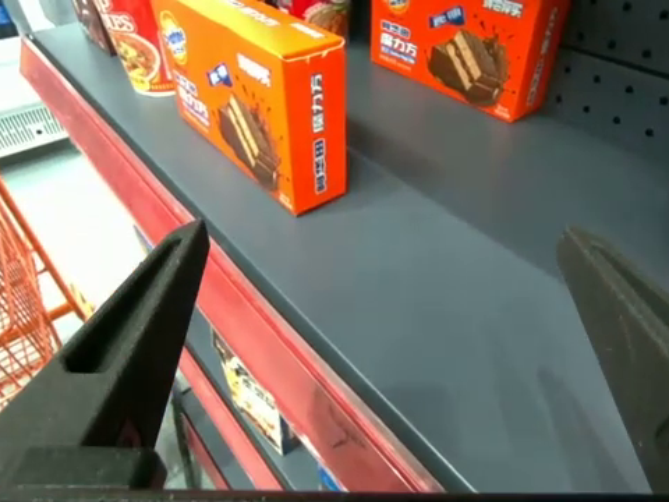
If I'm looking through this camera, how far away is the point at column 239, row 151?
32.2 centimeters from the camera.
Which of the point at column 393, row 176 and the point at column 505, row 349 is at the greater distance from the camera?
The point at column 393, row 176 is deeper.
Camera-to-point at column 374, row 232 range?
Somewhere near 27.9 centimeters.
How far is the point at column 652, row 430 from where the picture was taken?
Somewhere near 8.3 centimeters.
How far off is the point at column 25, row 138 from whoever took this picture?
Approximately 112.6 centimeters.
